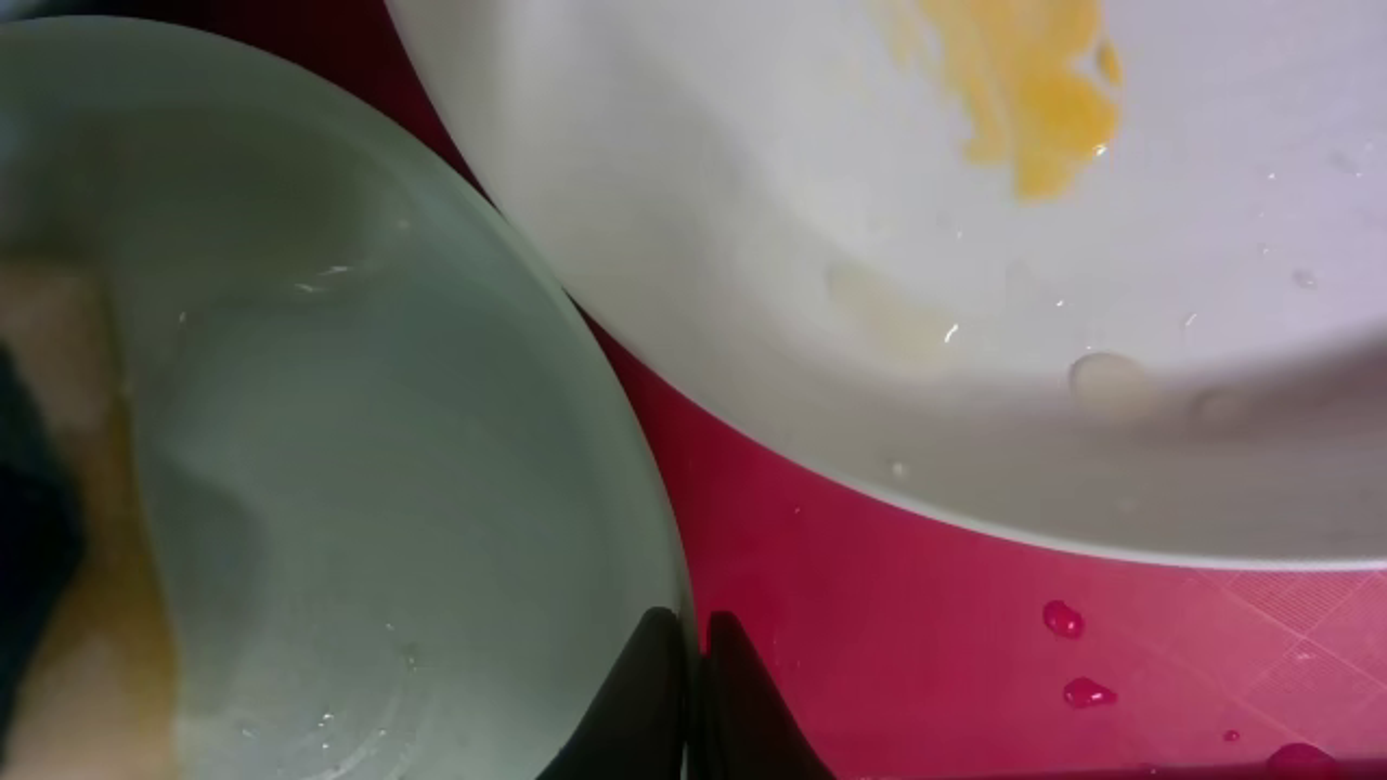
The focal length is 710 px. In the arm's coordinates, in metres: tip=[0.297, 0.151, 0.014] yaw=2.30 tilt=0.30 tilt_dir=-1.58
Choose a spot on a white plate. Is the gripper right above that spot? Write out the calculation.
White plate: at (867, 261)
Spot straight below the gripper: (716, 570)
Error right in the picture ≈ 0.021 m
Error up in the picture ≈ 0.050 m
Picture right, in the arm's axes = (cos(yaw), sin(yaw)) = (cos(2.30), sin(2.30)) = (-0.666, 0.746)
Picture up, in the arm's axes = (-sin(yaw), cos(yaw)) = (-0.746, -0.666)
Move = error right × picture right + error up × picture up = 0.021 × (-0.666, 0.746) + 0.050 × (-0.746, -0.666) = (-0.051, -0.018) m
Target = tip + move = (0.297, 0.151) + (-0.051, -0.018) = (0.246, 0.133) m
Distance to move = √((-0.051)² + (-0.018)²) = 0.054 m
Lined up (within 0.02 m)? 0.054 ≥ 0.02, so no
